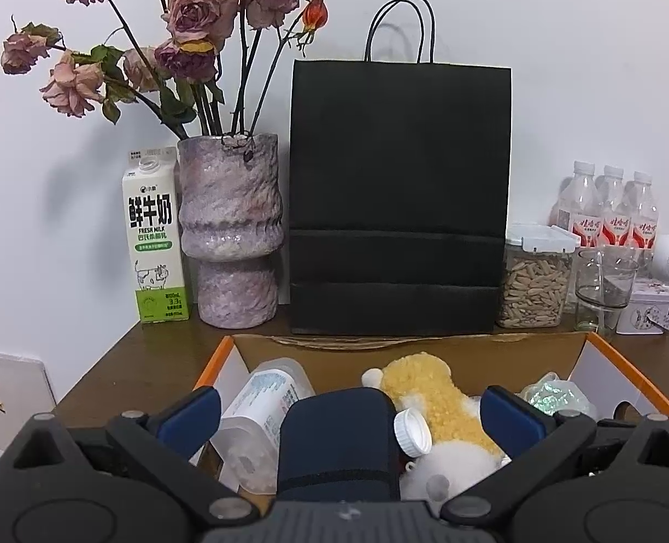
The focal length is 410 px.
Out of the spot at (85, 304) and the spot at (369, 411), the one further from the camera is the spot at (85, 304).
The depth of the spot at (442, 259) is 46.5cm.
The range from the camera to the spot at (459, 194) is 44.1cm.
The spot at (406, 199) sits 45.1cm from the camera.
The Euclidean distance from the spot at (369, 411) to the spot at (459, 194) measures 29.8cm.
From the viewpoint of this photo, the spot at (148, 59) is 41.5cm away.
